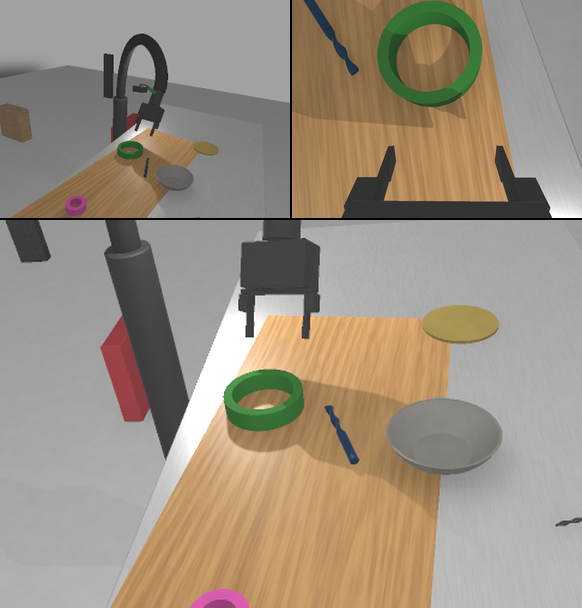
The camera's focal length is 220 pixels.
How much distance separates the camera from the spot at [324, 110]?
In this image, the depth of the spot at [324, 110] is roughly 23.7 cm.
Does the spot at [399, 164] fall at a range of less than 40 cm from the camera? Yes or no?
Yes.
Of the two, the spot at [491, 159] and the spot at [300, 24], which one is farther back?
Comparing how far the spot at [491, 159] and the spot at [300, 24] are from the camera, the farther is the spot at [300, 24].
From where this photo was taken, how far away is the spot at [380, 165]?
The spot at [380, 165] has a depth from the camera of 22.3 cm.
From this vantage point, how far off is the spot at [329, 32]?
The depth of the spot at [329, 32] is 23.9 cm.
